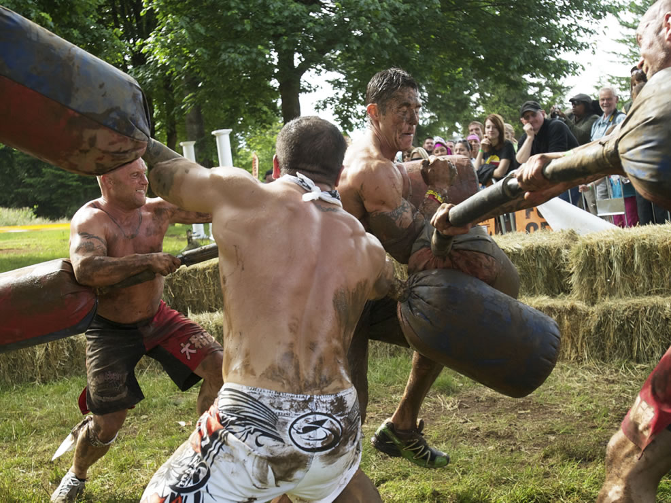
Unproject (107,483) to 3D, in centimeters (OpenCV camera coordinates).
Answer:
(-131, 134, 400)

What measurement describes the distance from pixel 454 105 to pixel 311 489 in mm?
20800

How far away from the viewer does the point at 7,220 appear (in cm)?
2491

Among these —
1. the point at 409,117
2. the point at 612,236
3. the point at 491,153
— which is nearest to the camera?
the point at 409,117

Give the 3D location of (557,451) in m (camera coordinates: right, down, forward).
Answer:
(1.31, 1.18, 4.03)

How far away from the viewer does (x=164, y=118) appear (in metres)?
17.6

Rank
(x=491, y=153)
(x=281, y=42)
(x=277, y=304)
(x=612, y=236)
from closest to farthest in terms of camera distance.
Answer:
1. (x=277, y=304)
2. (x=612, y=236)
3. (x=491, y=153)
4. (x=281, y=42)

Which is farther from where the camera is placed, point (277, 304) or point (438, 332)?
point (438, 332)

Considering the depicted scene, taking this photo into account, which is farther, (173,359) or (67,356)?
(67,356)

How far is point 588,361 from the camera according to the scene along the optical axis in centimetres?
575

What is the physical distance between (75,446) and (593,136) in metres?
6.00

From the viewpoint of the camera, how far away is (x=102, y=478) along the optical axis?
407 centimetres

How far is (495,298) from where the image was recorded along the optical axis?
305 cm

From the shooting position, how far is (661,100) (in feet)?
6.45

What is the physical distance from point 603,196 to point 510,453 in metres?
4.47

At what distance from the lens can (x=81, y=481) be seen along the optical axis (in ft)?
12.7

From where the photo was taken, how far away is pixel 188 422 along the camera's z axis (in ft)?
16.3

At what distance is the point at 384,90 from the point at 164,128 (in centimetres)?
1670

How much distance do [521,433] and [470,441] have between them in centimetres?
36

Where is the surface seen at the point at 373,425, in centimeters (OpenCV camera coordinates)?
(26, 120, 475)

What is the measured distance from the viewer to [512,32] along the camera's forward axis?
1487 cm

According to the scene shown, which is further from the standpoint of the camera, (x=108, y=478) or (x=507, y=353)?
(x=108, y=478)

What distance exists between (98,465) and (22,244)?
35.8 feet
